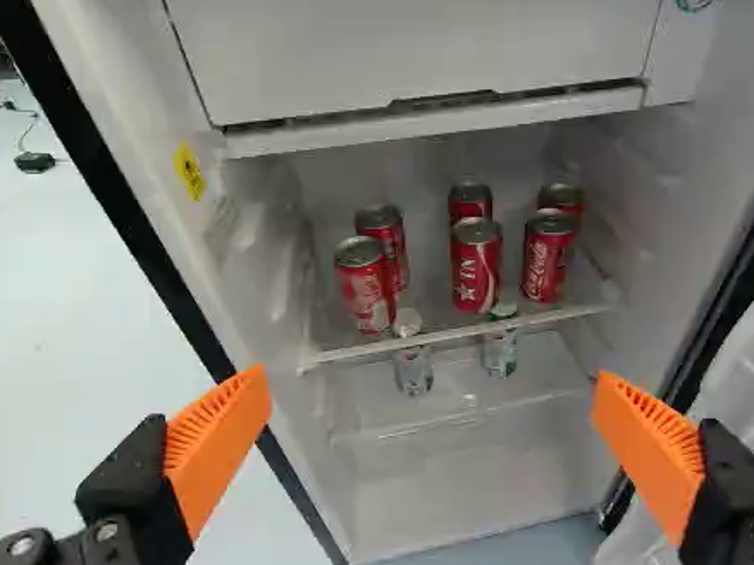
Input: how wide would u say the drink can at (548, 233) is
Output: 4.7 cm
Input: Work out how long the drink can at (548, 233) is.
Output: 10.8 cm
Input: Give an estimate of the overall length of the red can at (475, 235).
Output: 10.9 cm
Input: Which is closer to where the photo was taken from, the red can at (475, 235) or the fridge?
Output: the fridge
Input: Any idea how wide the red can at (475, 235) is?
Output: 5.4 cm
